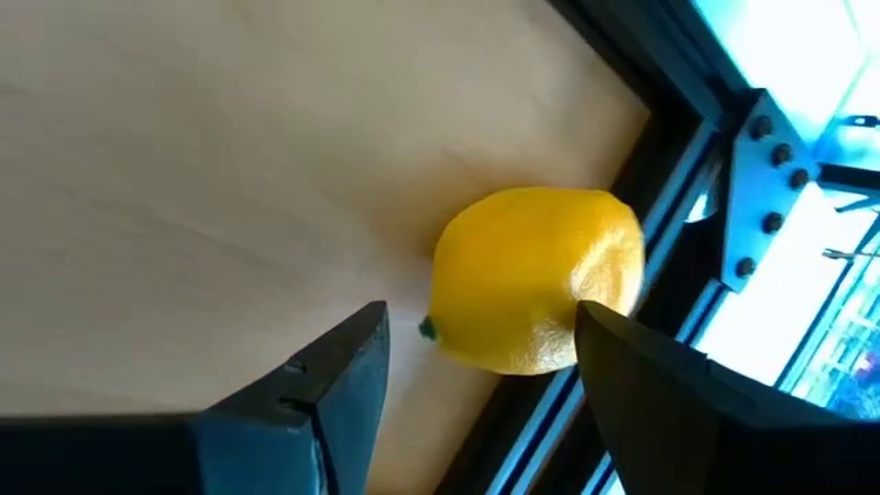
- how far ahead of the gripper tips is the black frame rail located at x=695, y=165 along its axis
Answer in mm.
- The black frame rail located at x=695, y=165: 57 millimeters.
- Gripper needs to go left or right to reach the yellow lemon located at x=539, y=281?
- That's right.
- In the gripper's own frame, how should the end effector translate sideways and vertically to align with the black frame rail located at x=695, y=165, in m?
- It's 0.077 meters to the right and 0.028 meters up in the gripper's frame.
